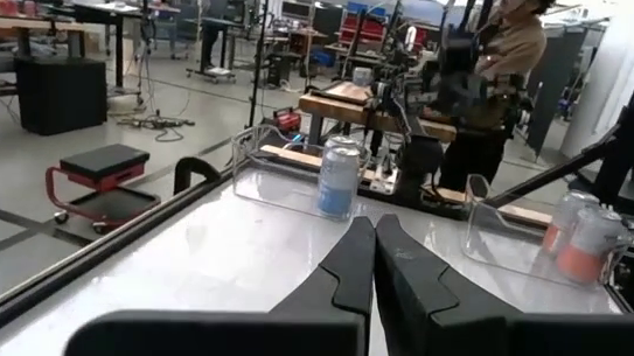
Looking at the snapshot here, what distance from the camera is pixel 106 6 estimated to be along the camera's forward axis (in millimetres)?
3453

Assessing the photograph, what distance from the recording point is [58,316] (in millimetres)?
417

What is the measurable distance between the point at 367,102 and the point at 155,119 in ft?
8.304

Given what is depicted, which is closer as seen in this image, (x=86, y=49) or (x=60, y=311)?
(x=60, y=311)

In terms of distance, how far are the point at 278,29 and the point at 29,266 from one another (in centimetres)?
395.7

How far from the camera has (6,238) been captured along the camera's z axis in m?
1.947

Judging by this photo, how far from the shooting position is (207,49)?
16.058 feet

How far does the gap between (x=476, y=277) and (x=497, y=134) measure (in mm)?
1159

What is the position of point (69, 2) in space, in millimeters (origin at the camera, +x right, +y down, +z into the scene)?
(-2131, -1514, 3353)

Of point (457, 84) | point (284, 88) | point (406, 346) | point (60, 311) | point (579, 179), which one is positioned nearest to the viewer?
point (406, 346)

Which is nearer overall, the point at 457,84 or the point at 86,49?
the point at 457,84

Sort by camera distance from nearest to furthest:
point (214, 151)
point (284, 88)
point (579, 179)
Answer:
point (579, 179) < point (214, 151) < point (284, 88)

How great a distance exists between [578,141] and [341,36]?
9.927 feet

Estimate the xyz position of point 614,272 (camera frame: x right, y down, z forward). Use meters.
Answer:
(0.558, 0.178, 0.670)

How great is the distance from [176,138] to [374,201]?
3068 mm

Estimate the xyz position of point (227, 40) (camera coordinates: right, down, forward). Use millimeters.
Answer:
(-1194, -1845, 5105)

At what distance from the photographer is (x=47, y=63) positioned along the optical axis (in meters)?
3.007

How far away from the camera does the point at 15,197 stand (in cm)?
230.6

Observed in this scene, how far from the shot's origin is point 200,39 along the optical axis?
15.966 feet

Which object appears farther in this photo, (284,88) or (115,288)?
(284,88)

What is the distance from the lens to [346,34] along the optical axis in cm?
472.6

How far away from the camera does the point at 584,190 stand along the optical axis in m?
0.712

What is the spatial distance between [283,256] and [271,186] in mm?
254
